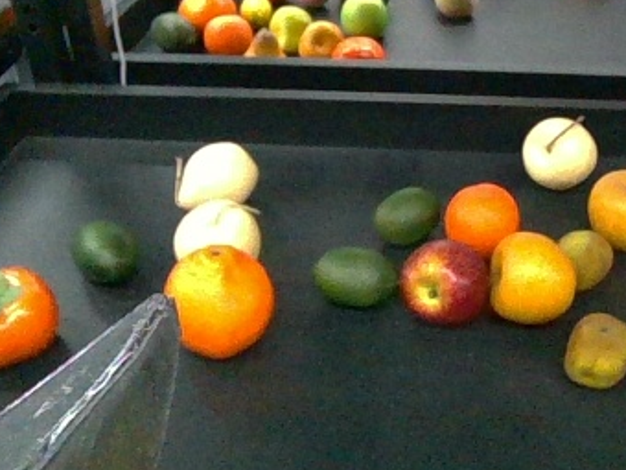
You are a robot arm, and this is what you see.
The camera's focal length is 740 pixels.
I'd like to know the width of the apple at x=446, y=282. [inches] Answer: 3.3 inches
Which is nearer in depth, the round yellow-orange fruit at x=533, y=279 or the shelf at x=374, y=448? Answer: The shelf
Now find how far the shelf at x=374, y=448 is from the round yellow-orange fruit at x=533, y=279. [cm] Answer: 20.7 centimeters
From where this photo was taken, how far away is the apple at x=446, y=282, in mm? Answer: 675 millimeters
